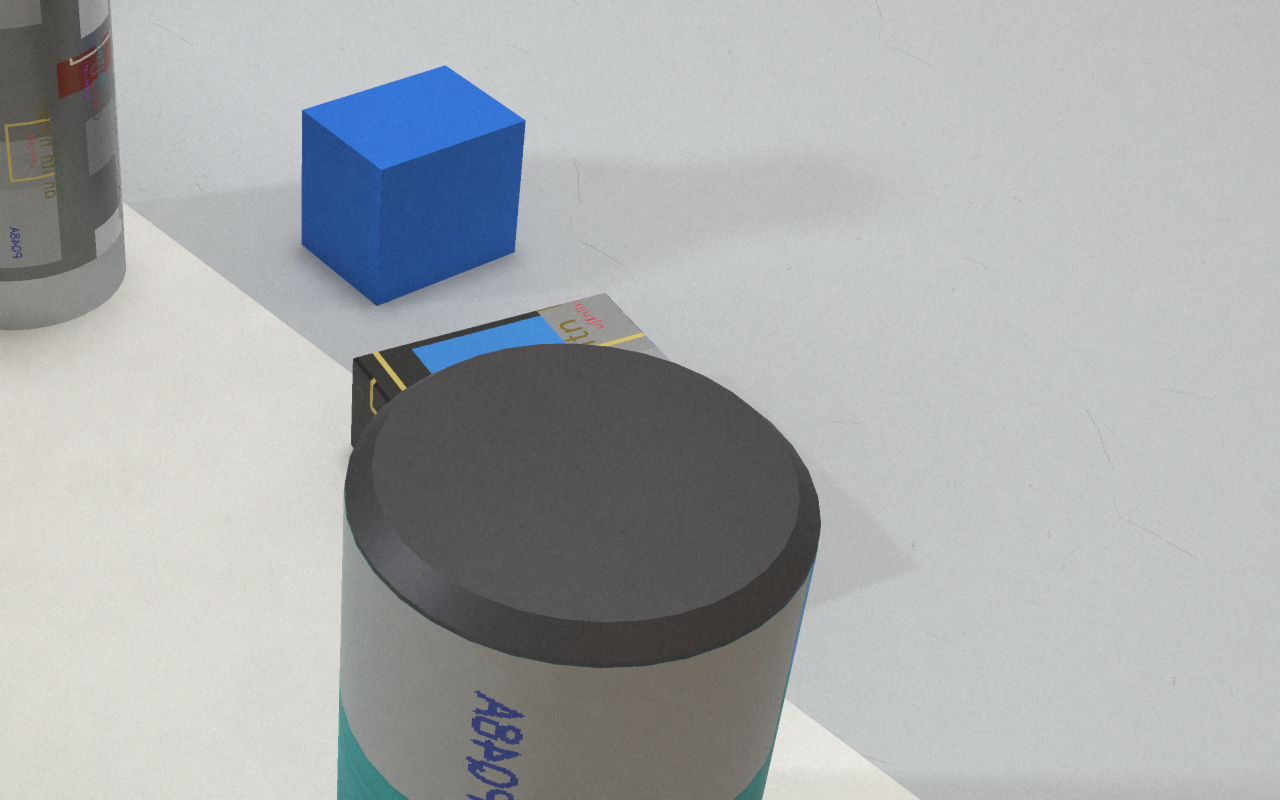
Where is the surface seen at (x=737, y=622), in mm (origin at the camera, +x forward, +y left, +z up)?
(283, -14, -32)

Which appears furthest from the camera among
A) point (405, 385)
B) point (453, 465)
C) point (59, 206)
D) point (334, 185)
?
point (334, 185)

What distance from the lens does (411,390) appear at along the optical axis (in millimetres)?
313

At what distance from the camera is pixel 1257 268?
584 mm

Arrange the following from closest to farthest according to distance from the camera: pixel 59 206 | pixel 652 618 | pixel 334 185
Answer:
pixel 652 618 < pixel 59 206 < pixel 334 185

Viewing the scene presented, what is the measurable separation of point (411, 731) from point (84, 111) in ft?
0.760

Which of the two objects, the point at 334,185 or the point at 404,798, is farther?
the point at 334,185

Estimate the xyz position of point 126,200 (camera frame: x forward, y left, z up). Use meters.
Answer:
(0.546, 0.143, 0.056)

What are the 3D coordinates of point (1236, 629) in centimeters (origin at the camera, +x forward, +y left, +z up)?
(45.6, -13.9, -5.3)

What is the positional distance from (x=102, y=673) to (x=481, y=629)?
158 millimetres

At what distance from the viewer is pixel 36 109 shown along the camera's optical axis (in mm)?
458

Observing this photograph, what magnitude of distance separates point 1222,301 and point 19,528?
339 millimetres

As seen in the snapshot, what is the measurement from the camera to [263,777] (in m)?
0.388

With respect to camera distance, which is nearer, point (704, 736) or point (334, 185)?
point (704, 736)

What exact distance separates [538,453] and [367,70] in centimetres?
34.2

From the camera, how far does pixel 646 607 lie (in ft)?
0.916

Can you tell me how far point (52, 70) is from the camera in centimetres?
45.5

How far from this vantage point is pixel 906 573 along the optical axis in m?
0.459

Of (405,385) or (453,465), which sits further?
(405,385)

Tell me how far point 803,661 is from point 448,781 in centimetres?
15.0

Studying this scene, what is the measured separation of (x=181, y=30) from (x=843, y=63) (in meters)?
0.217

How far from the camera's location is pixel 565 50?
0.644m

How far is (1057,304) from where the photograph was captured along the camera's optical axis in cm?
55.6
